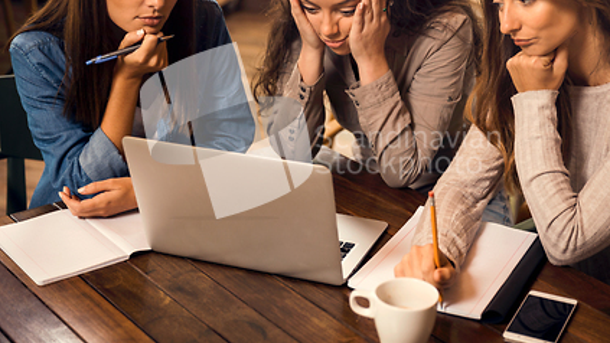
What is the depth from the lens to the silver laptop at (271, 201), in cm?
87.2
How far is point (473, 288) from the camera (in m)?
0.92
